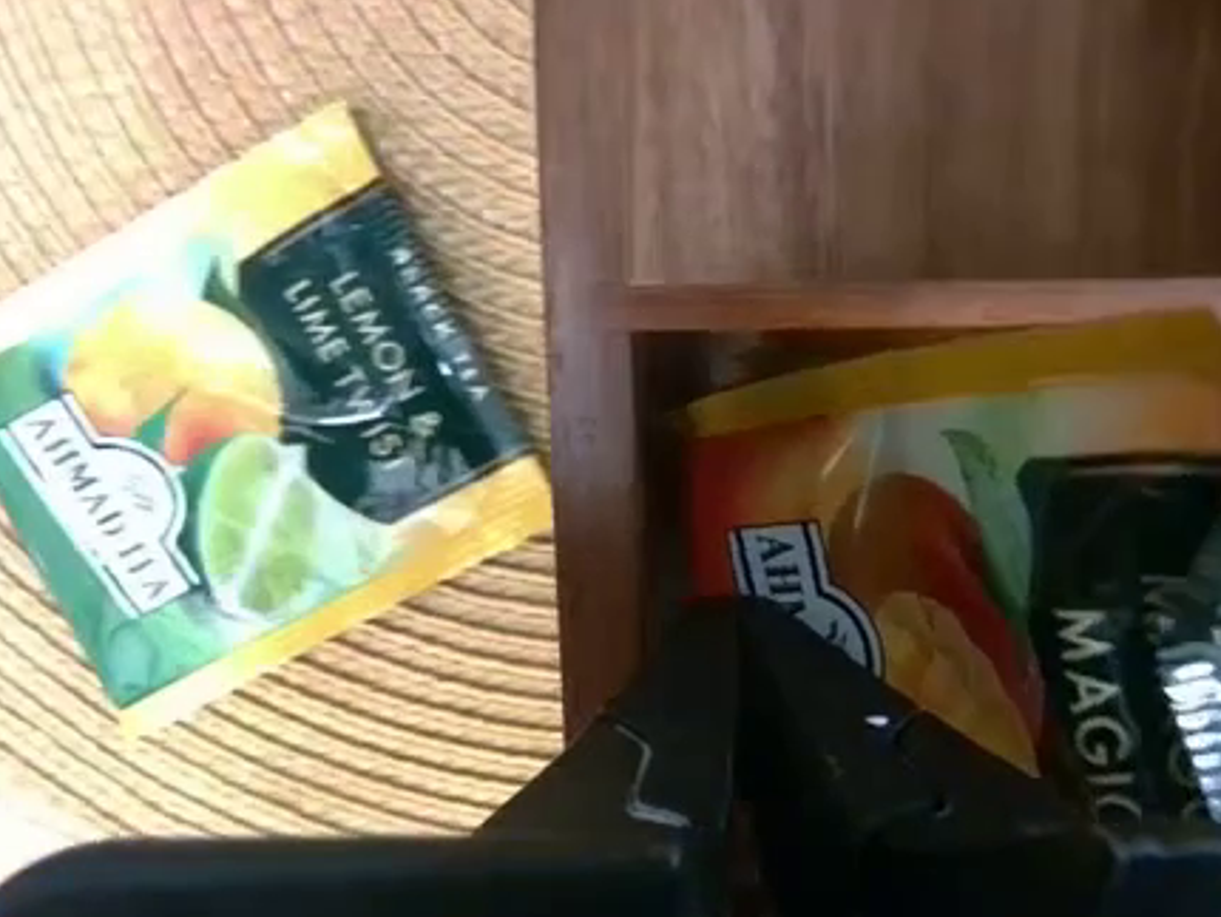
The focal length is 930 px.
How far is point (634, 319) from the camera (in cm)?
10.4
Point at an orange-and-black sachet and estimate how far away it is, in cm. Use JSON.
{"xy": [850, 552], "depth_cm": 9.9}
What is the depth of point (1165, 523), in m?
0.085
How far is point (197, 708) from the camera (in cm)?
14.4
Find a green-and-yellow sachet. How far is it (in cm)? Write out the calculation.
Pixel: (222, 410)
Endpoints: (27, 552), (453, 307)
Size in pixels = √((453 - 27)² + (552 - 307)²) = 491 px
Real size ≈ 7.5 cm
Depth = focal length × real size / size in pixels = 930 × 7.5 / 491 = 14.2 cm
